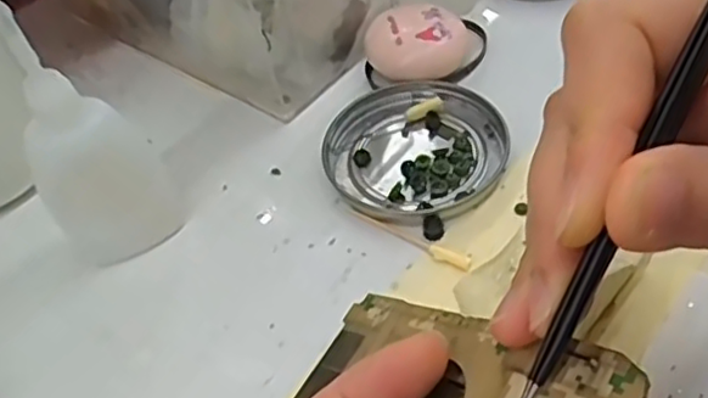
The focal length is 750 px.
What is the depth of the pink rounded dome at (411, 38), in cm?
36.2
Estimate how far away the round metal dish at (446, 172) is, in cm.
33.0
